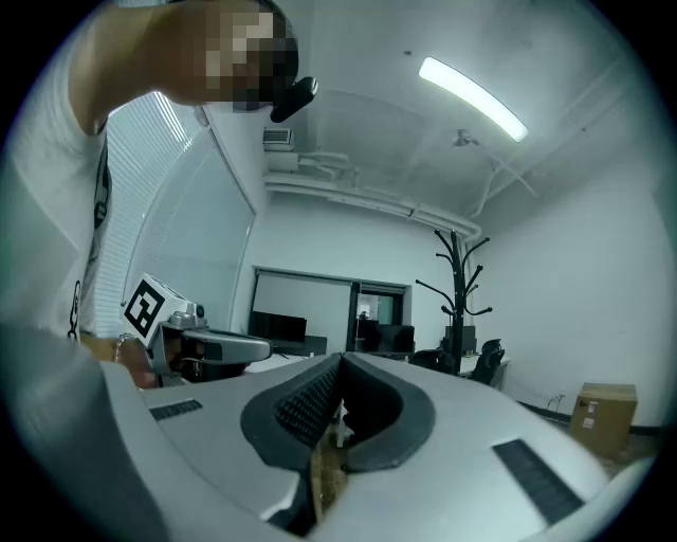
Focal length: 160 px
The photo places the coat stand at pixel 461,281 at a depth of 0.64 metres.
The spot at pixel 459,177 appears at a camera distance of 2.20 metres.
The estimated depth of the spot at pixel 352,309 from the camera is 2.26 metres.
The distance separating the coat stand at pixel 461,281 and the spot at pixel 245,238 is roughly 2.12 metres.
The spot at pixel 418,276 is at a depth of 2.36 metres.
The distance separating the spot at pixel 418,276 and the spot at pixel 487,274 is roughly 1.36 metres.
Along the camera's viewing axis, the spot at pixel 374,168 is 2.39 metres out.
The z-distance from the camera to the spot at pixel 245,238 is 1.77 metres.
